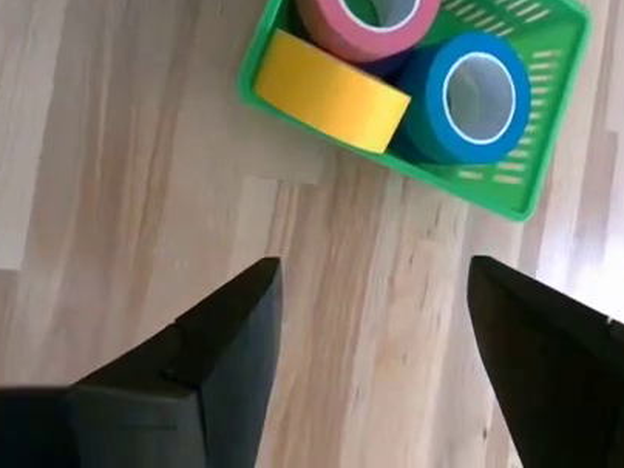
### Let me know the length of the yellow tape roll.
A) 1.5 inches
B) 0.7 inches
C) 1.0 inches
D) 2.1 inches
D

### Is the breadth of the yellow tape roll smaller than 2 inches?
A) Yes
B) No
A

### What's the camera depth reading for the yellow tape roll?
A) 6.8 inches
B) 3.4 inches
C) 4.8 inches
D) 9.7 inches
A

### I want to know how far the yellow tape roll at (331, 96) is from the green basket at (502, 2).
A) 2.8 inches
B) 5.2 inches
B

